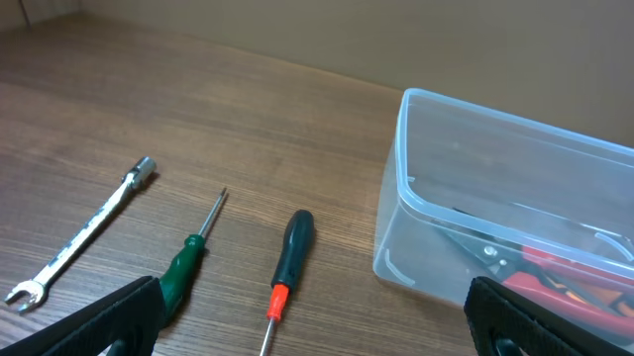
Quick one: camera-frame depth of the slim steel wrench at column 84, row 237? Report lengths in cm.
It's roughly 23.9 cm from the lens.
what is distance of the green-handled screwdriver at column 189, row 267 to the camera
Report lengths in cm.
I'd estimate 23.2 cm.
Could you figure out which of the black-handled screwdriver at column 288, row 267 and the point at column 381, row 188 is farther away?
Looks like the point at column 381, row 188.
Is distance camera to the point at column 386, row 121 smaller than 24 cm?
No
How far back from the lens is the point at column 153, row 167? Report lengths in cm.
The point at column 153, row 167 sits about 30.3 cm away.
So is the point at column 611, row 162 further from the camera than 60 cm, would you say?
No
